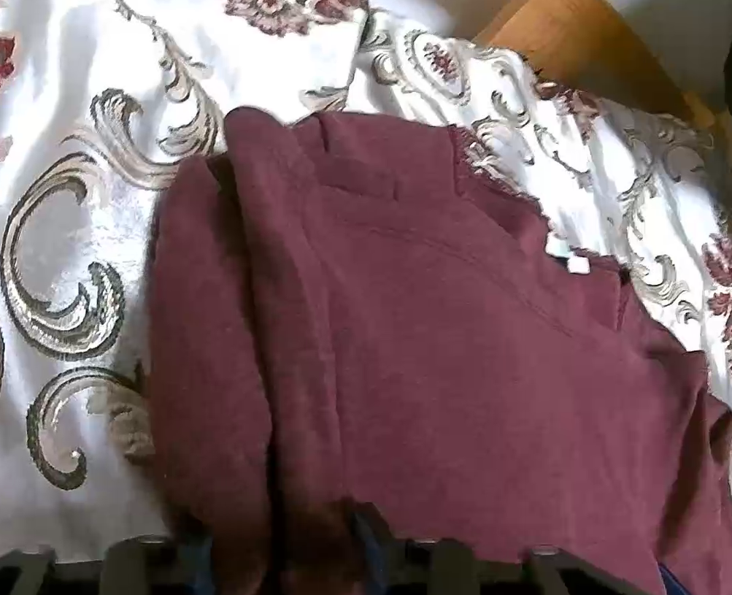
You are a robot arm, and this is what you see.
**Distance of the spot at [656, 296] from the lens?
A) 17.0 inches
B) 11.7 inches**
A) 17.0 inches

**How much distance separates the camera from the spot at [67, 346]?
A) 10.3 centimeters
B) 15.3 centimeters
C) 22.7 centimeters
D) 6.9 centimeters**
B) 15.3 centimeters

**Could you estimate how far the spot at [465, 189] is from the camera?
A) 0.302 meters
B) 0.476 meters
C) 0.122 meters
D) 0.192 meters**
A) 0.302 meters

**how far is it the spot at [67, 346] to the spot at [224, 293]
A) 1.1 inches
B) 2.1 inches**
B) 2.1 inches

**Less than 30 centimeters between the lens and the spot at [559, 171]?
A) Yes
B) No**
B) No

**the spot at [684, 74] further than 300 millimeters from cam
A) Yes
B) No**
A) Yes

